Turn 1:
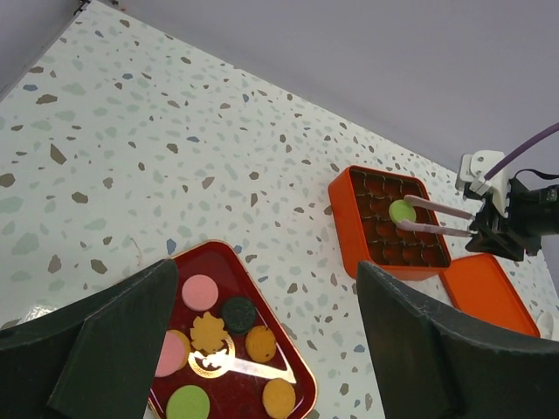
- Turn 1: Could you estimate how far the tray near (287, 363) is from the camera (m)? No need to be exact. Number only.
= 0.42
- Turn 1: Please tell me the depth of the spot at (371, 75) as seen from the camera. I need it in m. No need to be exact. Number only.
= 0.68
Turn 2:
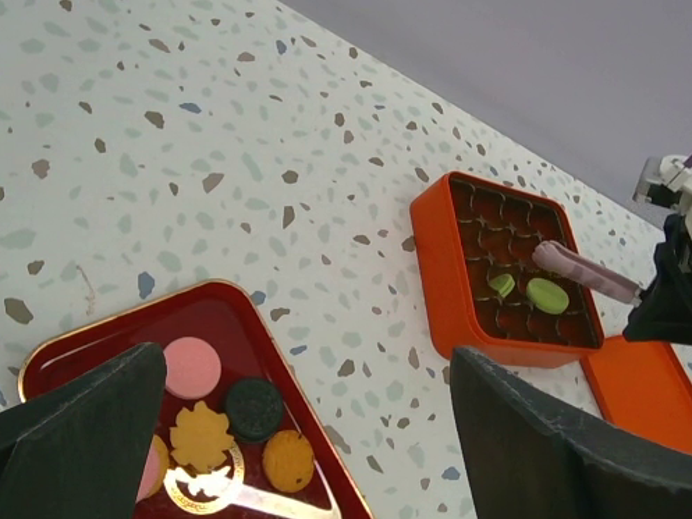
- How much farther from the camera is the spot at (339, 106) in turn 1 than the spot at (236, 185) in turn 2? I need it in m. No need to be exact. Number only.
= 0.25
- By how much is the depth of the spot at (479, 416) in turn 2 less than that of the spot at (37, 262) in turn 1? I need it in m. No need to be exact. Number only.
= 0.24
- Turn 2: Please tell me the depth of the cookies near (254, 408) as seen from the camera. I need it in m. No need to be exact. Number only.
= 0.38
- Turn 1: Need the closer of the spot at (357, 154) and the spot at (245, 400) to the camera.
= spot at (245, 400)
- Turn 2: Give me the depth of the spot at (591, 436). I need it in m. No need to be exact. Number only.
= 0.08
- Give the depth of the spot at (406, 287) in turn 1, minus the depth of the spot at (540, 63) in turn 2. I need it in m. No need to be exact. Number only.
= -0.58
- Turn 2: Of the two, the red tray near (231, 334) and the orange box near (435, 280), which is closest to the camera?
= red tray
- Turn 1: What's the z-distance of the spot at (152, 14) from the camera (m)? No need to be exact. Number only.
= 0.63
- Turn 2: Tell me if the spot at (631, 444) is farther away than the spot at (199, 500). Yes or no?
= No
